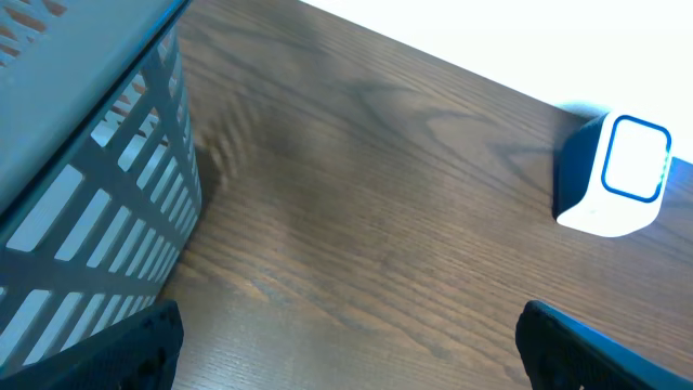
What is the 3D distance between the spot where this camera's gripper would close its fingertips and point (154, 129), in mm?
136

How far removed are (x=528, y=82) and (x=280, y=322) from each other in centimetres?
42.2

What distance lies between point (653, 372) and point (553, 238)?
40.0 cm

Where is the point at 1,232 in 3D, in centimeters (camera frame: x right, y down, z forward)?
(-9.1, 1.0, 9.1)

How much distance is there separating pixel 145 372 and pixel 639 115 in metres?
0.48

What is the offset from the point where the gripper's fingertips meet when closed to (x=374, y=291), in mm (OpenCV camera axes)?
(26, 62, 255)

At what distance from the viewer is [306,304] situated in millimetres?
334

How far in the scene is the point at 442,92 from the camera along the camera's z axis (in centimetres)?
44.8

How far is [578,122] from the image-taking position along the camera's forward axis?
0.48m

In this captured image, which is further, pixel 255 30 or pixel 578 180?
pixel 255 30

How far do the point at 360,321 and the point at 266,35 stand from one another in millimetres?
346

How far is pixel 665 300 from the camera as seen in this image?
413 mm

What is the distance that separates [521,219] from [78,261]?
0.41 meters

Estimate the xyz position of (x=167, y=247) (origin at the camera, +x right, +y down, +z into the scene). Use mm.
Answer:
(-144, 41, 277)

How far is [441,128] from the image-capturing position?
0.43 m

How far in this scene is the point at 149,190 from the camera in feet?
0.64

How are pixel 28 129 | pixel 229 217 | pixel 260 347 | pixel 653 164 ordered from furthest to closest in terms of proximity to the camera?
pixel 653 164 > pixel 229 217 > pixel 260 347 > pixel 28 129

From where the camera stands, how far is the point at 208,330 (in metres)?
0.31

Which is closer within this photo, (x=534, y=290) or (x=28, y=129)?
(x=28, y=129)

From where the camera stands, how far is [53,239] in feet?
0.41

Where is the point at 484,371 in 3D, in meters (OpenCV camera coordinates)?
(0.134, 0.174, 0.346)

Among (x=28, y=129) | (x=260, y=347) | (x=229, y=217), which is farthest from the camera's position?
(x=229, y=217)

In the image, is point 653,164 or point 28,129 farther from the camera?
point 653,164

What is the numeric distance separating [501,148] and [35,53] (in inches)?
17.39

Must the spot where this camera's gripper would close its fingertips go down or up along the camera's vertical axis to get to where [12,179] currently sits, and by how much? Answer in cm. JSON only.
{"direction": "up", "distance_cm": 3.8}

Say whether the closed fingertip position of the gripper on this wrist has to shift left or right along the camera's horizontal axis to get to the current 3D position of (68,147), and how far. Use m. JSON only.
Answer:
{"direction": "left", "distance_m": 0.074}

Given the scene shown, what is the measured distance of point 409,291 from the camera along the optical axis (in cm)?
35.7
